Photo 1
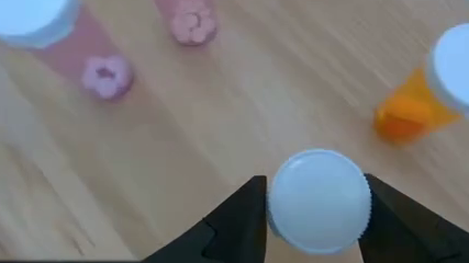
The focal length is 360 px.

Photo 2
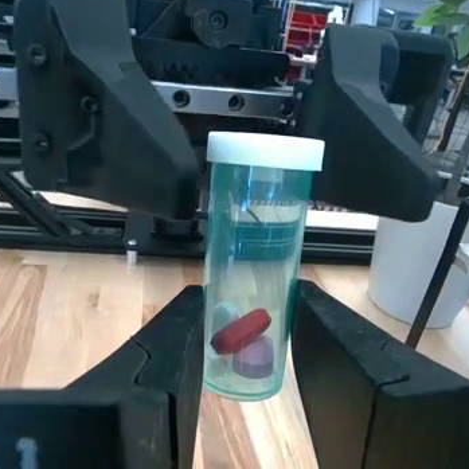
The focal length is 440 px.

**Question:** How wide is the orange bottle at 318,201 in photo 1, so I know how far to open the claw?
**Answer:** ~1.0 inches.

